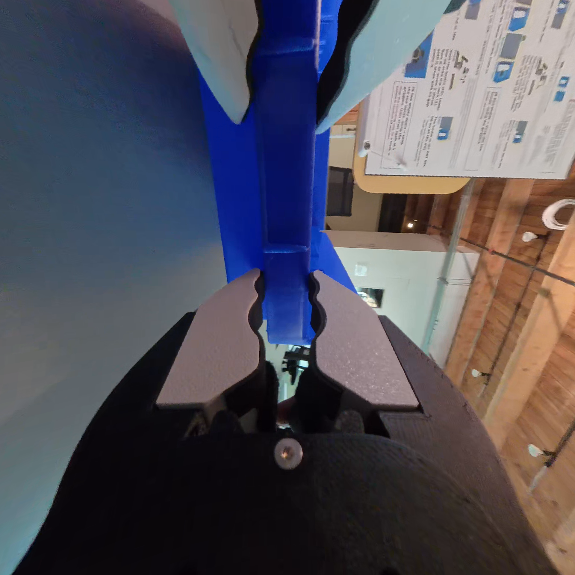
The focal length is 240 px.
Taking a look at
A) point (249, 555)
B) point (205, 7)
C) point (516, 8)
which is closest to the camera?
point (249, 555)

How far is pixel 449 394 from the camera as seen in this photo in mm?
66

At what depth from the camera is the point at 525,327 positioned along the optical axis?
9.410 ft

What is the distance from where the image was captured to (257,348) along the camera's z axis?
79mm

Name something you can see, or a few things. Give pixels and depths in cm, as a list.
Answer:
- wooden wall (513, 311): 346.0 cm

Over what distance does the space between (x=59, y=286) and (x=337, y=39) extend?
0.14 m

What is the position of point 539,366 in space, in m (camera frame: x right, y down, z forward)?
(3.073, 0.966, 2.942)

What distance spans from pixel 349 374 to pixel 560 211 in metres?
3.96

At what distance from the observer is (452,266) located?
4.41m

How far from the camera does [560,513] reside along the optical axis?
8.539 ft

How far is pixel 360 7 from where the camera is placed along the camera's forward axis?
6.8 centimetres

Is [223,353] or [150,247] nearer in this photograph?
[223,353]

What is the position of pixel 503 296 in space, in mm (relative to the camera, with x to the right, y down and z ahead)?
(3309, 144, 3690)

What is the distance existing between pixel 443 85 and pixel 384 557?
1.892ft

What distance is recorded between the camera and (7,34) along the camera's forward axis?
3.14 inches

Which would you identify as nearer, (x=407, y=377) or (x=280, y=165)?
(x=407, y=377)

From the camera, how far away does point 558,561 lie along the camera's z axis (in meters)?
2.40

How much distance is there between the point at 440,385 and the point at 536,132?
2.132 ft
